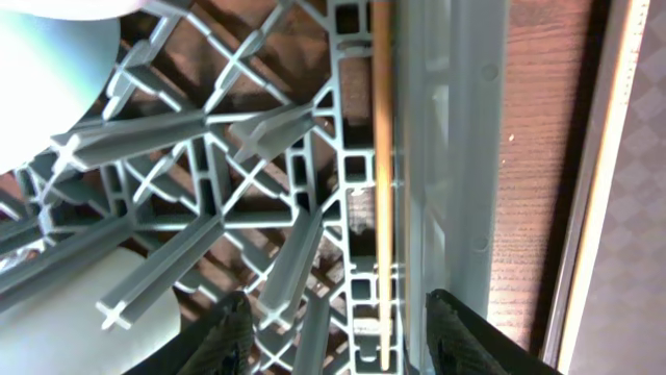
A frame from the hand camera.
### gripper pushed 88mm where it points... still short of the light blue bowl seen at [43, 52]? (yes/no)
No.

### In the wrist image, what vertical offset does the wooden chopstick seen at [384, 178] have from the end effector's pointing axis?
5mm up.

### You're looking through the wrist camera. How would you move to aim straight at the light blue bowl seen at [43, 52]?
86mm to the left, 65mm up.

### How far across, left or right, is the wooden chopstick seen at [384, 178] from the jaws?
24mm to the right.

